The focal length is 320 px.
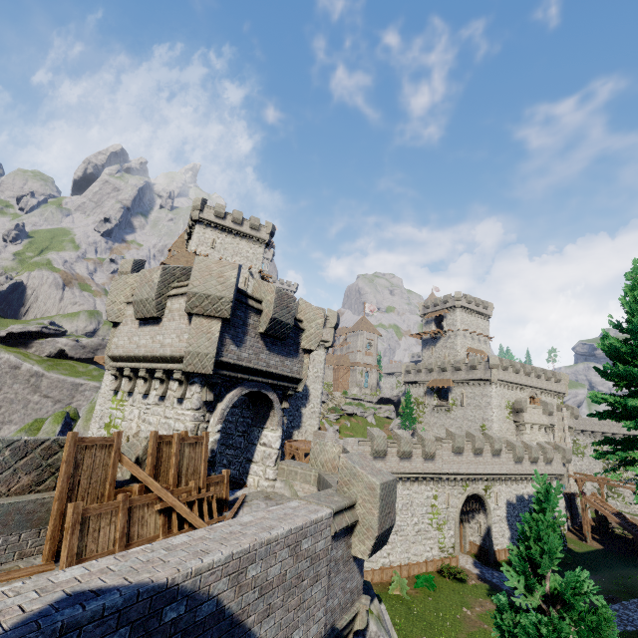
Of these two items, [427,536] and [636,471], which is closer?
[636,471]

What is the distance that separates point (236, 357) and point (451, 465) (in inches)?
1158

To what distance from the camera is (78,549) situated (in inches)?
231

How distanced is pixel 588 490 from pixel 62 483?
88.6m

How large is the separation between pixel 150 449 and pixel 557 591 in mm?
10856

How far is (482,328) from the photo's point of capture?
6794cm

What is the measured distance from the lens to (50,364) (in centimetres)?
5562

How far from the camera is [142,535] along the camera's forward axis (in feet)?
22.7

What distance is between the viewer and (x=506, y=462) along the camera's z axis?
117 ft

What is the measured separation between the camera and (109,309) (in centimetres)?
1246

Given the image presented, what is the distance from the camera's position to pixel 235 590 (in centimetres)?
486

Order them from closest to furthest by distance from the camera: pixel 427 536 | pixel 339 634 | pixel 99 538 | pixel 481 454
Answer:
pixel 99 538 < pixel 339 634 < pixel 427 536 < pixel 481 454

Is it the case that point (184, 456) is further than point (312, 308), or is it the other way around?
point (312, 308)

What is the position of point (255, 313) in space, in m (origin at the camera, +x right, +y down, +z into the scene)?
(-2.30, -0.20, 11.59)

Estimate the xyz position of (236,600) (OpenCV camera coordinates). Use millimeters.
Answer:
(-1255, 4297, 4867)

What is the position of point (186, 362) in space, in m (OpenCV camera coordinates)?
(-3.99, 1.31, 9.62)

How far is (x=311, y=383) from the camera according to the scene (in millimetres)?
33469

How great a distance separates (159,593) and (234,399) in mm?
7028

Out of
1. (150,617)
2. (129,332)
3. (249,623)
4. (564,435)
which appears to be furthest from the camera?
(564,435)

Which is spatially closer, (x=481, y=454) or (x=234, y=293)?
(x=234, y=293)

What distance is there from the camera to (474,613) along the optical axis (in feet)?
76.3

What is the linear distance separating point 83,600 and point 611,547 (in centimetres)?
5977

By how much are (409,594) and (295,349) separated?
24534 mm
